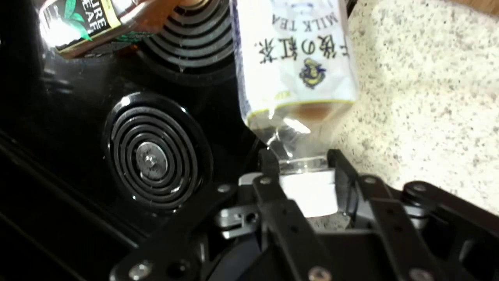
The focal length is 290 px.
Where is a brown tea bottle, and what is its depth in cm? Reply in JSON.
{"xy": [117, 27], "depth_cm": 28.2}
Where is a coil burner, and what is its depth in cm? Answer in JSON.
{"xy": [191, 51], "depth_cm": 32.7}
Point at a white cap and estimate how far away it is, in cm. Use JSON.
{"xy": [309, 193], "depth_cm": 14.4}
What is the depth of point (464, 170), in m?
0.314
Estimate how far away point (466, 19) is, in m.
0.279
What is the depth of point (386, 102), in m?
0.325
